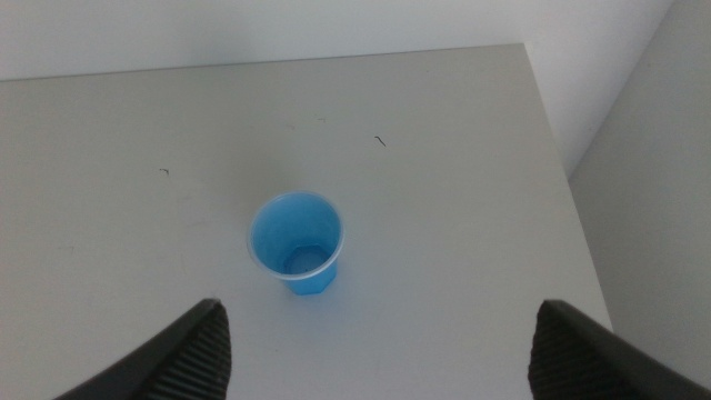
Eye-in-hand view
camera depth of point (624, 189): 26.3 in
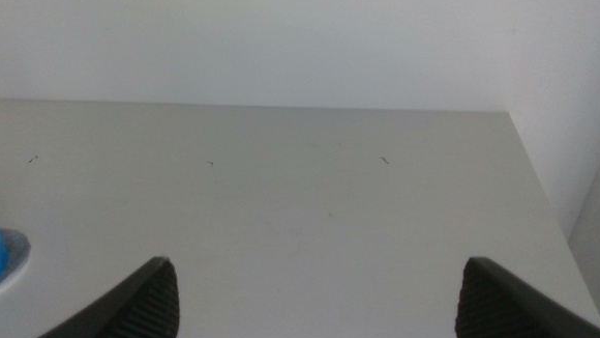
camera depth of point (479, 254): 17.8 in
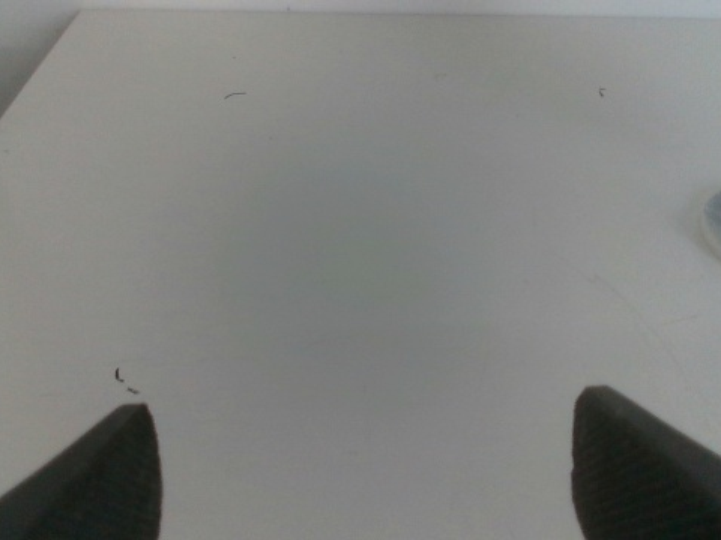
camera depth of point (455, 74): 19.6 in
